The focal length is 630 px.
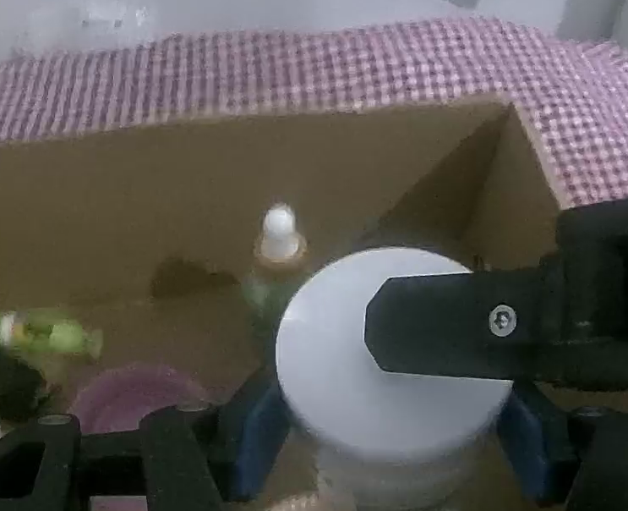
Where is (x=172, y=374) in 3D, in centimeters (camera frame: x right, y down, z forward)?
(-6.1, 5.0, 26.2)

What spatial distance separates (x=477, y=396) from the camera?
115 millimetres

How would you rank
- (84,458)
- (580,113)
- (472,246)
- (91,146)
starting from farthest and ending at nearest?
1. (580,113)
2. (472,246)
3. (91,146)
4. (84,458)

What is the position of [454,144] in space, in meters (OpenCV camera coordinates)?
(0.056, -0.045, 0.247)

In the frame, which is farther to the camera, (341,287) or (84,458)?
(341,287)

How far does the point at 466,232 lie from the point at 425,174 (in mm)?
43

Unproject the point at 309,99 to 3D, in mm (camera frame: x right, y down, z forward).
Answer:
(-4, -96, 385)

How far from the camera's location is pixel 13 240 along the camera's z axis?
0.26 m

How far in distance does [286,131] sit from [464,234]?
104 millimetres

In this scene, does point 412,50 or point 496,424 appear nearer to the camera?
point 496,424

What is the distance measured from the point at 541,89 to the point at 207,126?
0.26 meters

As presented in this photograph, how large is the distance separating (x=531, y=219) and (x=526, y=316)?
0.488 ft

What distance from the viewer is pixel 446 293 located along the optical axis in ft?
0.33

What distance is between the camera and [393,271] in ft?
0.43

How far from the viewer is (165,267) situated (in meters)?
0.29

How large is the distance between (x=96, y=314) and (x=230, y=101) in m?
0.16

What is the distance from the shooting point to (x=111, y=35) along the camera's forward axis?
2.958ft

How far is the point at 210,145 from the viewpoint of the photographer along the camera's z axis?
23.6 centimetres

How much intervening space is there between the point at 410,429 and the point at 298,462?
0.540 ft

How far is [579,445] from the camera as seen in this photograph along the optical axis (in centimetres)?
9.8

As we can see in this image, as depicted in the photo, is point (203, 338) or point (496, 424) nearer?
point (496, 424)

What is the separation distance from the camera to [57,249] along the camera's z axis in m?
0.27

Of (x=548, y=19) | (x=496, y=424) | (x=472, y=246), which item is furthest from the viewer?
(x=548, y=19)
